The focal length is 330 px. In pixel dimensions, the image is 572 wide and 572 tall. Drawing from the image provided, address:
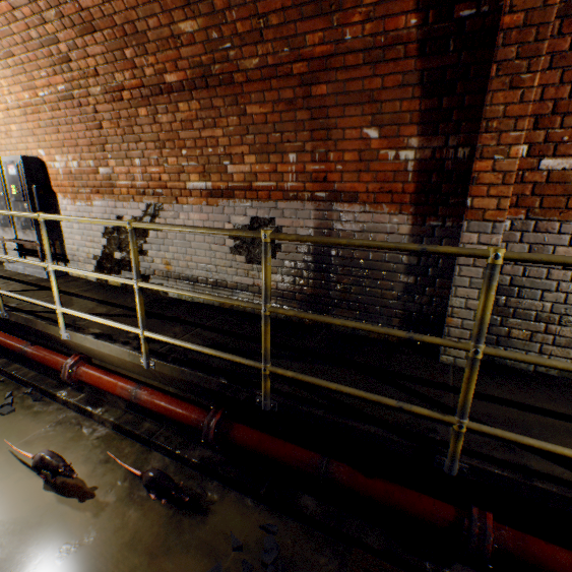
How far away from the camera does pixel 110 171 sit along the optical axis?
4.43 metres

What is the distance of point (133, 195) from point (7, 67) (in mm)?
2281

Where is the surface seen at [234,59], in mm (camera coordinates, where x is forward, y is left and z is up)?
(3036, 491, 2131)

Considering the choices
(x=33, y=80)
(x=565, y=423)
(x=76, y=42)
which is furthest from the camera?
(x=33, y=80)

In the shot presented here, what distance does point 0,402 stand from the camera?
12.4 ft

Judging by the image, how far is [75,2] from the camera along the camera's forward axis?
3147 mm

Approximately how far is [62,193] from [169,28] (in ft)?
10.7

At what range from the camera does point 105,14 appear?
3.16m

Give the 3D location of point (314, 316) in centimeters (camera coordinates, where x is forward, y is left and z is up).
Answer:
(208, -18, -19)

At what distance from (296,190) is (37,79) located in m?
3.83

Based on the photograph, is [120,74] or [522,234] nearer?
[522,234]

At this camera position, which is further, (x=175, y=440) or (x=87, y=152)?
(x=87, y=152)

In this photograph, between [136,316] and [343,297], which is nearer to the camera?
[343,297]

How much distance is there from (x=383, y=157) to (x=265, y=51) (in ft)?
4.65

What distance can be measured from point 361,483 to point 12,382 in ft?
14.9

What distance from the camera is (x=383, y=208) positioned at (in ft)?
10.1

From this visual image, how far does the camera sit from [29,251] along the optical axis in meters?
5.72

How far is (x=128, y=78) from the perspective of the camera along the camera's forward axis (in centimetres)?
361

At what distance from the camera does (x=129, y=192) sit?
4393 millimetres

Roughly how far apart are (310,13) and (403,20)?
73 centimetres

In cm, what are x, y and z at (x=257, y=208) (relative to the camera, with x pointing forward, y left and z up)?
(362, 32, 87)

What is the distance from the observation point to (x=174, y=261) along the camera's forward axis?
14.4ft

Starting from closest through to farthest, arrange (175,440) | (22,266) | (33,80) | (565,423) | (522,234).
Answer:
(565,423) < (522,234) < (175,440) < (33,80) < (22,266)
